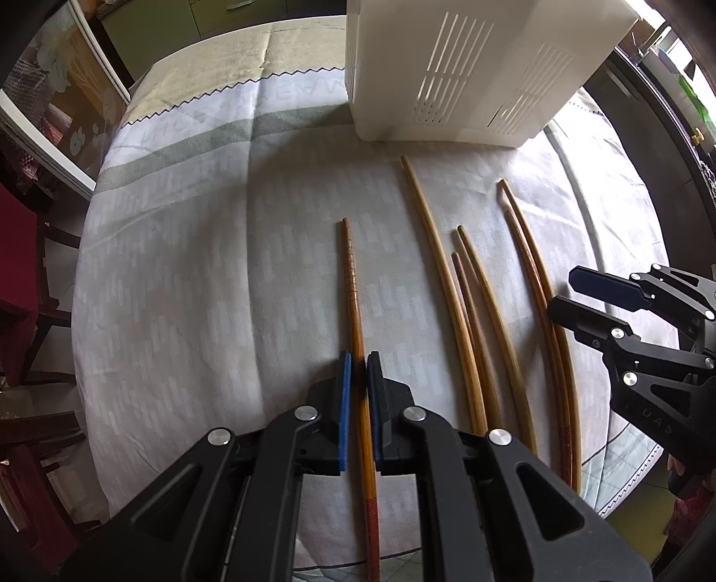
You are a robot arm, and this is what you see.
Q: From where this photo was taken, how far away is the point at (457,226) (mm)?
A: About 146 mm
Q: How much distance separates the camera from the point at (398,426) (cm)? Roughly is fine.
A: About 8 cm
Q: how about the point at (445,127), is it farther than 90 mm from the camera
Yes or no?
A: Yes
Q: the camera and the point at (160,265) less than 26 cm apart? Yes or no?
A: Yes
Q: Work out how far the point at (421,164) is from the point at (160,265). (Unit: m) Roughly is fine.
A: About 0.17 m
